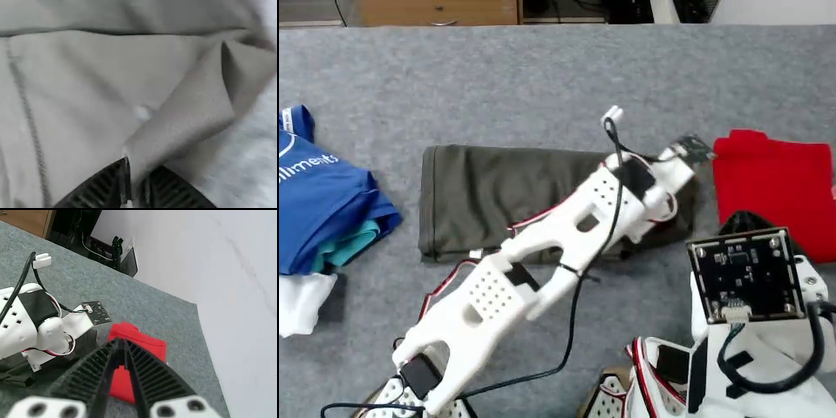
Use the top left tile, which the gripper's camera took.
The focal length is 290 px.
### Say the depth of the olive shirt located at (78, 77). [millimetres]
152 mm or so.

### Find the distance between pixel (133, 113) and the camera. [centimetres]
The camera is 15.0 cm from pixel (133, 113).

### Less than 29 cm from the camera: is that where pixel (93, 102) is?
yes

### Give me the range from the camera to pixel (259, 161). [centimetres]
Around 15.1 cm.

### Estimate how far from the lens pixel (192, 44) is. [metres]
Close to 0.144 m.

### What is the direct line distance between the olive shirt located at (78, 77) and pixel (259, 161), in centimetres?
Approximately 10.5 cm.

